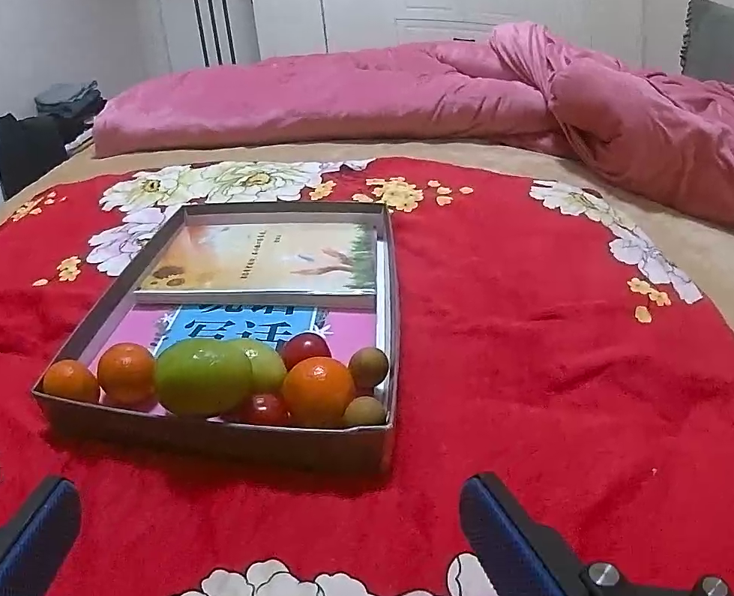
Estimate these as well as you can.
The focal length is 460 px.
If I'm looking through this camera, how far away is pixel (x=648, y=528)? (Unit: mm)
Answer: 194 millimeters.
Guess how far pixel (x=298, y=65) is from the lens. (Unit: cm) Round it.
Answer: 97 centimeters.
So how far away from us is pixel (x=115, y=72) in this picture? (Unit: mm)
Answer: 2472 millimeters.
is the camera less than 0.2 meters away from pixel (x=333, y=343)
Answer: No.
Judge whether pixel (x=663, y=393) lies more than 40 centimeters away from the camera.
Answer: No.
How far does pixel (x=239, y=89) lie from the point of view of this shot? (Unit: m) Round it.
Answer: 0.83 meters.
